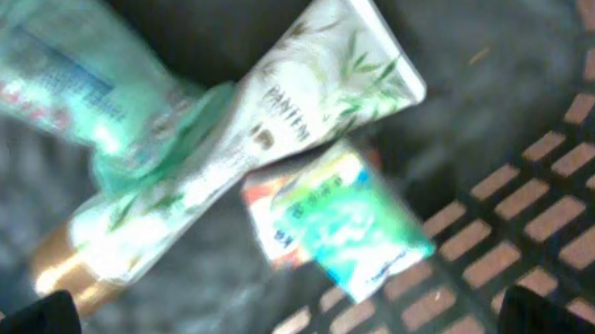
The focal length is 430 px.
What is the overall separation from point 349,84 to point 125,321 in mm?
199

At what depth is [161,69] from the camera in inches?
7.97

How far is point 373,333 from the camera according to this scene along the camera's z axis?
21.3 cm

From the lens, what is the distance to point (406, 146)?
25.5 centimetres

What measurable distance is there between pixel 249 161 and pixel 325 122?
0.041 meters

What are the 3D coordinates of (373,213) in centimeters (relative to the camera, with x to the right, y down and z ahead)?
(3.6, 2.2, 20.5)

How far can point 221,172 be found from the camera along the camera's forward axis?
0.641 feet

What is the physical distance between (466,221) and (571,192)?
0.052 meters

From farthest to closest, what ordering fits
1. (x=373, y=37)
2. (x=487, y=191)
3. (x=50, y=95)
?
1. (x=487, y=191)
2. (x=373, y=37)
3. (x=50, y=95)

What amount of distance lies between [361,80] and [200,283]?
0.156m

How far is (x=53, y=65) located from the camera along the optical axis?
7.26 inches

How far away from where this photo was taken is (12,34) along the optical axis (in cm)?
18.4

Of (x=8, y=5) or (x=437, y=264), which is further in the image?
(x=437, y=264)

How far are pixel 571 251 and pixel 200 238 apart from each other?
0.190 meters

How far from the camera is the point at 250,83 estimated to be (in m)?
0.213

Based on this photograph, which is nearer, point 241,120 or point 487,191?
point 241,120

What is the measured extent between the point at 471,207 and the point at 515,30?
103 millimetres

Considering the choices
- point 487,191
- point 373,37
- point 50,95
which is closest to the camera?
point 50,95

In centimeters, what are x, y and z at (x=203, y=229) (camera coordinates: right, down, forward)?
(-5.6, 3.7, 25.5)

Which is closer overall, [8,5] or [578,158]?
[8,5]

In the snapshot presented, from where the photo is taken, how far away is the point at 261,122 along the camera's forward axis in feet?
0.649

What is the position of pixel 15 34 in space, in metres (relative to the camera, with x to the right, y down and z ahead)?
(-0.124, -0.058, 0.184)

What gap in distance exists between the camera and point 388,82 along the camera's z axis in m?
0.216
